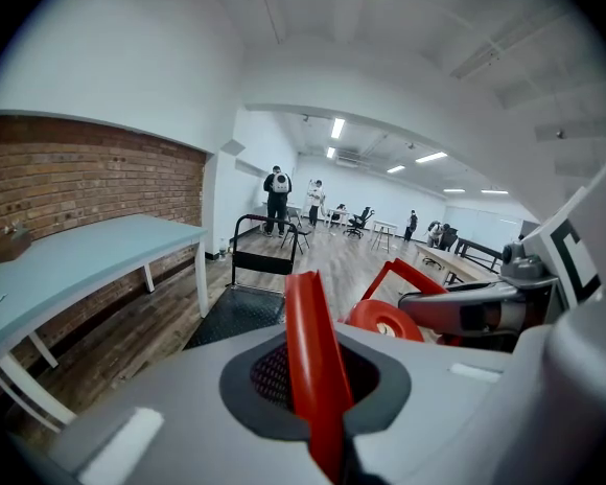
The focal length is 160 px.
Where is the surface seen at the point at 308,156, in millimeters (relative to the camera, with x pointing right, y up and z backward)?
(212, 3412, -5753)

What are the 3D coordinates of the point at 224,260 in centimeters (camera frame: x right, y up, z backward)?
(-110.6, -25.6, -207.5)

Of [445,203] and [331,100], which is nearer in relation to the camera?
[331,100]

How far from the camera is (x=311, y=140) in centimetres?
517.0

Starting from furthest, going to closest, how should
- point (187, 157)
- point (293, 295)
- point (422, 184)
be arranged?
1. point (422, 184)
2. point (187, 157)
3. point (293, 295)

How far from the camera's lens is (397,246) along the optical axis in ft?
16.806

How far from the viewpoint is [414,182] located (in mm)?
5449

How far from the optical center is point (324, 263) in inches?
104.17

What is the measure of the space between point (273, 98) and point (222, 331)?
2.379 meters

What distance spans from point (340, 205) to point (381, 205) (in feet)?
5.678

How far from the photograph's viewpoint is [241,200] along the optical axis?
2895 millimetres

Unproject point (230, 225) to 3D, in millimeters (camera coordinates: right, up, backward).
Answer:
(-1285, 305, -2644)

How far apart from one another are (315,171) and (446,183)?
18.708ft

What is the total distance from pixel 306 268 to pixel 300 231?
0.800 metres

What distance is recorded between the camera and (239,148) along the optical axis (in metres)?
1.885

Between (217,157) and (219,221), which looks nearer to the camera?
(217,157)

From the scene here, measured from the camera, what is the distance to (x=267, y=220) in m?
1.192

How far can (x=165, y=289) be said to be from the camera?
1.248 m

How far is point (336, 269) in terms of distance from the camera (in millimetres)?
2499

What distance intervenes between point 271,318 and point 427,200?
7537 millimetres

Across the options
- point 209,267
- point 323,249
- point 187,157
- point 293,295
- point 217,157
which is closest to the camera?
point 293,295

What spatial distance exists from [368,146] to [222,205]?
5233 mm

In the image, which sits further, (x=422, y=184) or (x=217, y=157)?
(x=422, y=184)
